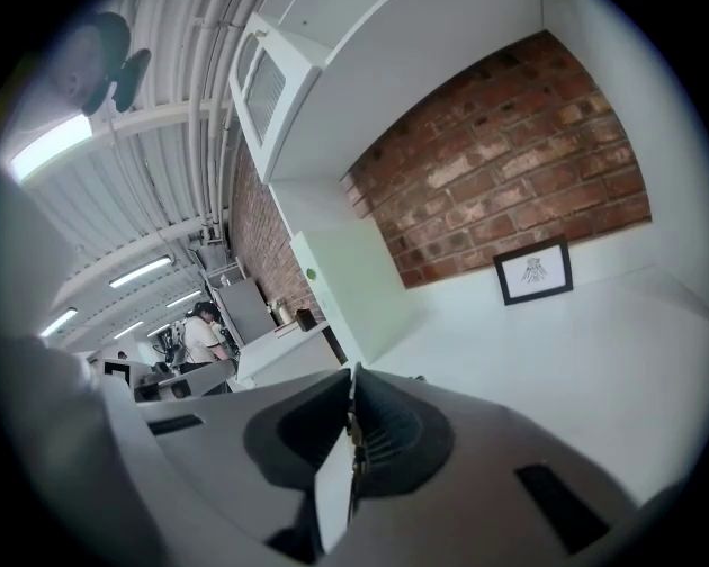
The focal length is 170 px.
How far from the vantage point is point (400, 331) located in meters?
0.43

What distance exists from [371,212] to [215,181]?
79.36 inches

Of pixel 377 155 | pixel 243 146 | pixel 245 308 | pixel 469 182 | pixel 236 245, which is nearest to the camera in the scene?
pixel 469 182

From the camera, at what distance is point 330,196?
0.48 meters

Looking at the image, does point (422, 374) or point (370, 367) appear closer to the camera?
point (422, 374)

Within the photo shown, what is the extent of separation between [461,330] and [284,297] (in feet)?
5.32

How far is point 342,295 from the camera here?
347 millimetres

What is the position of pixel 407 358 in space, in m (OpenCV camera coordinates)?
(0.108, 0.151, 0.317)

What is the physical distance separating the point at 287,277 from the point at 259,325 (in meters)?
1.16

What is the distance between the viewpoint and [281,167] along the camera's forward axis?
0.35 meters

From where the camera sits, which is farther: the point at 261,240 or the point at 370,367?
the point at 261,240

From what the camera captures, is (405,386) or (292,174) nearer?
(405,386)

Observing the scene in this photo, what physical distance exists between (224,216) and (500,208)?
11.350 ft

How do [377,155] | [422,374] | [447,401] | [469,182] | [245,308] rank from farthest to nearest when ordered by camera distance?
[245,308] → [377,155] → [469,182] → [422,374] → [447,401]

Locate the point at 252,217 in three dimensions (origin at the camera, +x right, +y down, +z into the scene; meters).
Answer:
(-1.000, -0.649, 1.473)

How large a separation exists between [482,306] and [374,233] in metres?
0.34

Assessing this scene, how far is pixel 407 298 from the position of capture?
0.49 metres

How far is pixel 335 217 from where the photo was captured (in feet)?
1.56

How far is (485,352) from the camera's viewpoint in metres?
0.22

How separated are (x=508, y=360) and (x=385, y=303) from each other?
0.946ft

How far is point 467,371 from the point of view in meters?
0.21

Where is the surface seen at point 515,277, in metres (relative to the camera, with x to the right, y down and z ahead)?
(0.324, -0.014, 0.263)

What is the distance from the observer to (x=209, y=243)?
2.56 m
